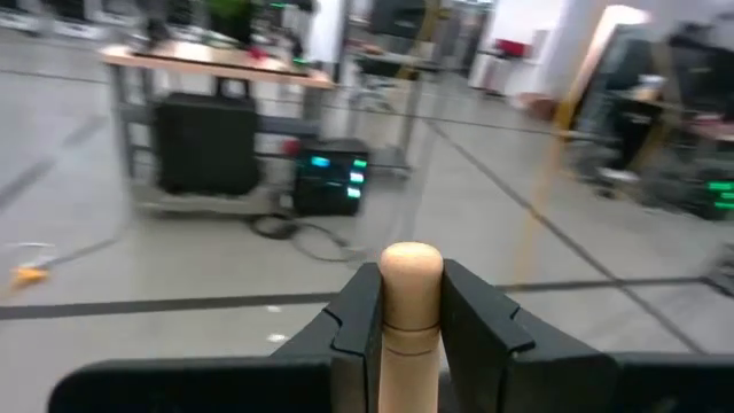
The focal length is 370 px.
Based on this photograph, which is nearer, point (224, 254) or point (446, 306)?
point (446, 306)

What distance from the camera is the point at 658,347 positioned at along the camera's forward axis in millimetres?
2033

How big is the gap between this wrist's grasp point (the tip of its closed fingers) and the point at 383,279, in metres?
0.013

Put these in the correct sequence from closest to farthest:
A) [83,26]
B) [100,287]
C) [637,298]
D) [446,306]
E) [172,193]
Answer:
1. [446,306]
2. [100,287]
3. [172,193]
4. [637,298]
5. [83,26]

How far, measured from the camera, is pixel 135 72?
7.426 ft

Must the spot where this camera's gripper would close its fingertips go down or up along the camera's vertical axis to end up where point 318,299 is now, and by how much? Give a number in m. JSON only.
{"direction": "down", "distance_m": 0.429}

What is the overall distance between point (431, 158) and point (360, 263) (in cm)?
213.6

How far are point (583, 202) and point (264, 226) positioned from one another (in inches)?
124.44

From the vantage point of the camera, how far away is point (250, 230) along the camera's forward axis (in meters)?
2.277

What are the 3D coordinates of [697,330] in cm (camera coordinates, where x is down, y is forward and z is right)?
(73.3, 222.8, 198.9)

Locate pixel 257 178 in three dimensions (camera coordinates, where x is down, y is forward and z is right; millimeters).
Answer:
(-201, 2342, -710)

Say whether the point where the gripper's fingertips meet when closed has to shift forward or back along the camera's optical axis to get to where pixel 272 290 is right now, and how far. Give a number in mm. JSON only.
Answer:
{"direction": "forward", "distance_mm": 1743}

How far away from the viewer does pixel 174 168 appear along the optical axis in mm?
2150

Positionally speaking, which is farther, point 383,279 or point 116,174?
point 116,174

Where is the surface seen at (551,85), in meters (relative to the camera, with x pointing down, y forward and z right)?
(-2.045, 6.046, 2.970)

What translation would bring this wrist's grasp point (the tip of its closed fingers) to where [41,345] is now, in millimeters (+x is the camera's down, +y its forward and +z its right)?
(488, 1263, -1236)

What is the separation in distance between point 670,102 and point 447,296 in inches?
195.15

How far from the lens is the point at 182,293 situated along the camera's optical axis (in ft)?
5.673

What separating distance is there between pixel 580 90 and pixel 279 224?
4445mm

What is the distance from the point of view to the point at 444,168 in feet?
12.565

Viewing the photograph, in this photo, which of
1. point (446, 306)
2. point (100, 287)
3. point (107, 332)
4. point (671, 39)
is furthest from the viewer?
point (671, 39)

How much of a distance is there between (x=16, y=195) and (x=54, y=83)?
8.256ft

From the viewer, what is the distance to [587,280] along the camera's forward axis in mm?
2484

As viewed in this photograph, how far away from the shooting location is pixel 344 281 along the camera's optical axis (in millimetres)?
2017

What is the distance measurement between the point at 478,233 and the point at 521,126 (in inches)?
148.45

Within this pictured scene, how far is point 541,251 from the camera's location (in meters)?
2.711
